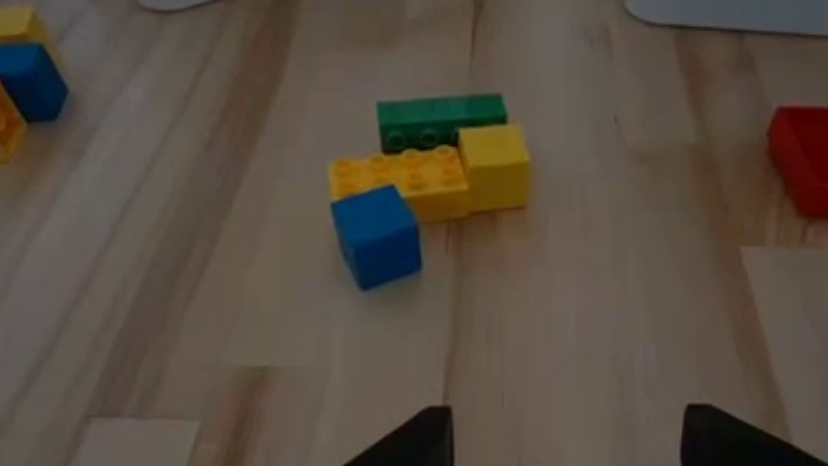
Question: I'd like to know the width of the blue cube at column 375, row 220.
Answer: 32 millimeters.

